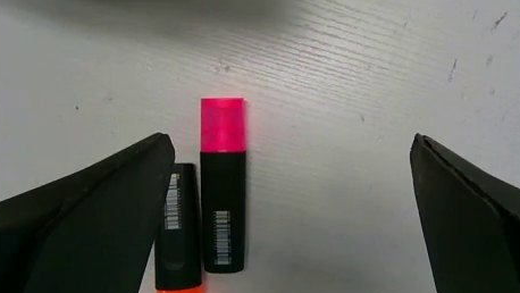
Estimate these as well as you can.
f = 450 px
(1) How broad is the pink highlighter?
A. 1.9 in
B. 1.1 in
Solution: B
(2) How long does the pink highlighter measure from end to end?
A. 4.1 in
B. 8.5 in
C. 2.0 in
Solution: A
